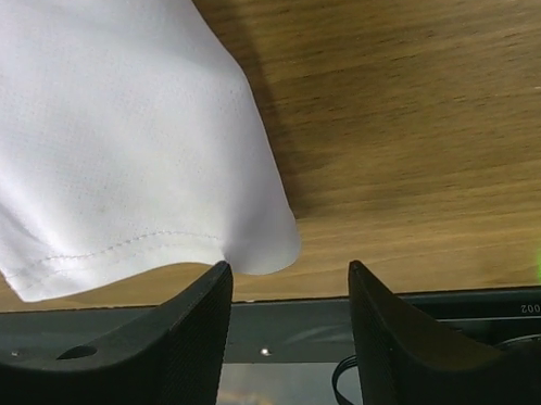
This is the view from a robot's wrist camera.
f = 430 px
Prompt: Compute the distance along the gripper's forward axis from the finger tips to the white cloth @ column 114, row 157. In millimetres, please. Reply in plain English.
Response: Projected onto the approach axis, the distance from the fingertips to the white cloth @ column 114, row 157 comes to 11 millimetres.

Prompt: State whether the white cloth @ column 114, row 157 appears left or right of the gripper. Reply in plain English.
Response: The white cloth @ column 114, row 157 lies to the gripper's left.

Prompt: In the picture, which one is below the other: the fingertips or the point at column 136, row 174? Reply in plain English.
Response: The fingertips appear below the point at column 136, row 174 in the picture.

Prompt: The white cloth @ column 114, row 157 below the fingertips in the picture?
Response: No.

